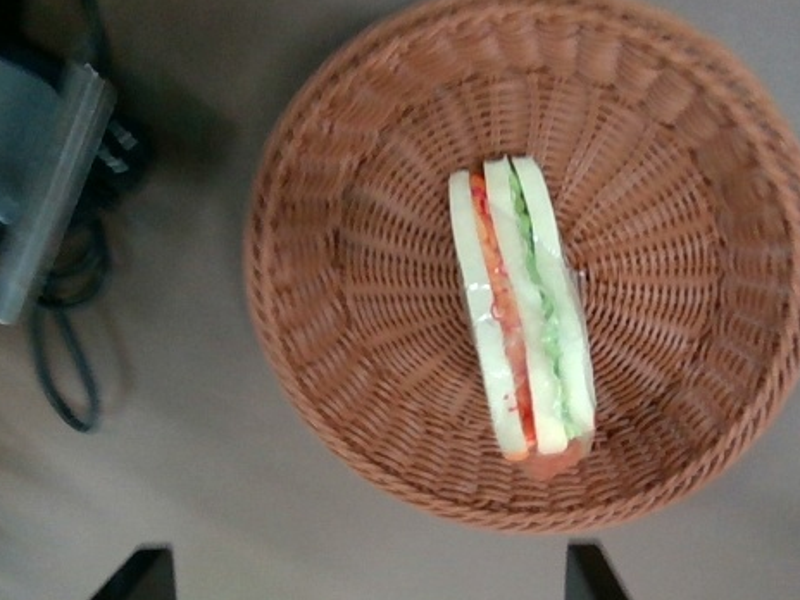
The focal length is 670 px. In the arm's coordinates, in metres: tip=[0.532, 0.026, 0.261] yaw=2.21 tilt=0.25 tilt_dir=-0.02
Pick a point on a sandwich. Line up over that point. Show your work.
Sandwich: at (525, 309)
Spot straight below the gripper: (489, 315)
Error right in the image ~ 0.017 m
Error up in the image ~ 0.005 m
Image right, in the arm's axes = (cos(yaw), sin(yaw)) = (cos(2.21), sin(2.21)) = (-0.597, 0.803)
Image up, in the arm's axes = (-sin(yaw), cos(yaw)) = (-0.803, -0.597)
Move = error right * image right + error up * image up = 0.017 * (-0.597, 0.803) + 0.005 * (-0.803, -0.597) = (-0.014, 0.011) m
New position = tip + move = (0.532, 0.026) + (-0.014, 0.011) = (0.518, 0.037) m
Distance to move = sqrt((-0.014)**2 + 0.011**2) = 0.018 m
Lined up to begin with (within 0.02 m)? 0.018 < 0.02, so yes
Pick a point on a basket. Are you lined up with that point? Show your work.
Basket: at (718, 171)
Spot straight below the gripper: (489, 315)
Error right in the image ~ 0.110 m
Error up in the image ~ 0.063 m
Image right, in the arm's axes = (cos(yaw), sin(yaw)) = (cos(2.21), sin(2.21)) = (-0.597, 0.803)
Image up, in the arm's axes = (-sin(yaw), cos(yaw)) = (-0.803, -0.597)
Move = error right * image right + error up * image up = 0.110 * (-0.597, 0.803) + 0.063 * (-0.803, -0.597) = (-0.116, 0.051) m
New position = tip + move = (0.532, 0.026) + (-0.116, 0.051) = (0.416, 0.077) m
Distance to move = sqrt((-0.116)**2 + 0.051**2) = 0.127 m
Lined up (within 0.02 m)? 0.127 >= 0.02, so no
